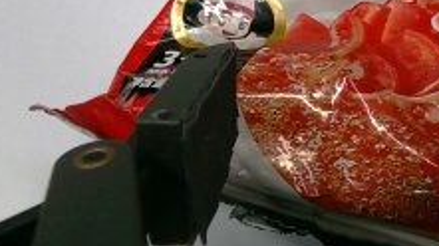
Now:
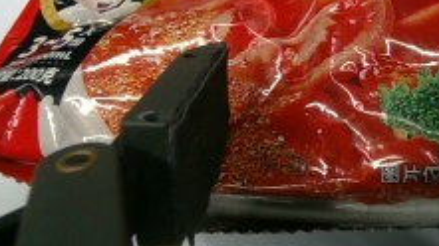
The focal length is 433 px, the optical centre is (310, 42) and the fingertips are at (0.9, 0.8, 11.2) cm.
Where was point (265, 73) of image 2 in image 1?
[405, 116]
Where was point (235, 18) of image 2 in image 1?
[365, 69]
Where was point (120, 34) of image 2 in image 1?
[262, 64]
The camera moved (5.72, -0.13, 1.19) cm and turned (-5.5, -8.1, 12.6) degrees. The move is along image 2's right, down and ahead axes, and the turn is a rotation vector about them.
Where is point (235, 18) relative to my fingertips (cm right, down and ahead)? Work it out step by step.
Match in image 1: (365, 69)
Lens distortion: small
Without the rotation = (365, 69) rotated by (5.5, 8.1, -12.6) degrees = (428, 8)
Disparity in x = 428 − 235 = 193 px
Pixels from centre = 428 − 310 = 118 px
Depth = (focal length × move right − pixels from centre × move ahead) / disparity = (433 × 5.72 − 118 × 1.19) / 193 = (2476.76 − 140.42) / 193 = 2336.34 / 193 = 12.1 cm
Right of the camera = (x − centre x) × depth / focal length = (235 − 310) × 12.1 / 433 = -2.1 cm
Down from the camera = (y − centre y) × depth / focal length = (18 − 42) × 12.1 / 433 = -0.7 cm
From the fingertips = (right, down, depth) − fingertips = (-2.1, -0.7, 12.1) − (0.9, 0.8, 11.2) = (-3.0, -1.5, 0.9) cm
If I closed now, would that point be between the fingertips? maybe
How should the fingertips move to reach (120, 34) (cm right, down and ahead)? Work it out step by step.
Match in image 1: (262, 64)
Lens distortion: small
Without the rotation = (262, 64) rotated by (5.5, 8.1, -12.6) degrees = (324, 26)
Disparity in x = 324 − 120 = 204 px
Pixels from centre = 324 − 310 = 14 px
Depth = (focal length × move right − pixels from centre × move ahead) / disparity = (433 × 5.72 − 14 × 1.19) / 204 = (2476.76 − 16.66) / 204 = 2460.1 / 204 = 12.1 cm
Right of the camera = (x − centre x) × depth / focal length = (120 − 310) × 12.1 / 433 = -5.3 cm
Down from the camera = (y − centre y) × depth / focal length = (34 − 42) × 12.1 / 433 = -0.2 cm
From the fingertips = (right, down, depth) − fingertips = (-5.3, -0.2, 12.1) − (0.9, 0.8, 11.2) = (-6.2, -1.0, 0.9) cm
If I closed now, would that point be between the fingertips? no
